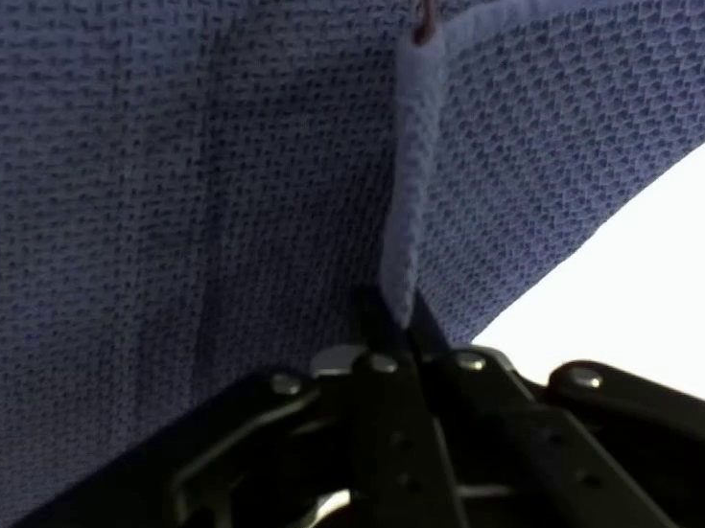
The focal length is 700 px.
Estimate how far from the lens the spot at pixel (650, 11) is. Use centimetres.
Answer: 20.1 centimetres, roughly.
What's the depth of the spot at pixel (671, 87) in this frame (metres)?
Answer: About 0.217 metres from the camera.
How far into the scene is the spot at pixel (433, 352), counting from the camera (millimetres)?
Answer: 140 millimetres, roughly.
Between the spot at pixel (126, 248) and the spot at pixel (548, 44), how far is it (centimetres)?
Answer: The distance is about 12.6 centimetres.
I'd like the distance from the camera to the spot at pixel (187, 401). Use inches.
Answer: I'd estimate 9.6 inches.
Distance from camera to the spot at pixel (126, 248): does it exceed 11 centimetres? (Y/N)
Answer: Y
